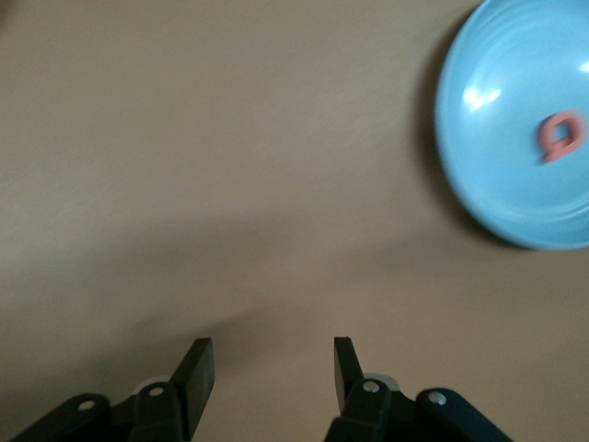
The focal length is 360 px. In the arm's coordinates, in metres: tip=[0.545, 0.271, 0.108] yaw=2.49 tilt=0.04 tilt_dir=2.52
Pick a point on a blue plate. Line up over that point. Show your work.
Blue plate: pixel (516, 71)
Going straight down, the gripper lands at: (274, 283)
Offset right in the picture ≈ 0.182 m
Offset up in the picture ≈ 0.159 m
Picture right, in the arm's axes = (cos(yaw), sin(yaw)) = (cos(2.49), sin(2.49)) = (-0.795, 0.606)
Picture up, in the arm's axes = (-sin(yaw), cos(yaw)) = (-0.606, -0.795)
Move = offset right × picture right + offset up × picture up = 0.182 × (-0.795, 0.606) + 0.159 × (-0.606, -0.795) = (-0.241, -0.016) m
Goal = tip + move = (0.545, 0.271) + (-0.241, -0.016) = (0.304, 0.255) m
Distance to move = √((-0.241)² + (-0.016)²) = 0.242 m
Lined up to begin with (within 0.02 m)? 0.242 ≥ 0.02, so no
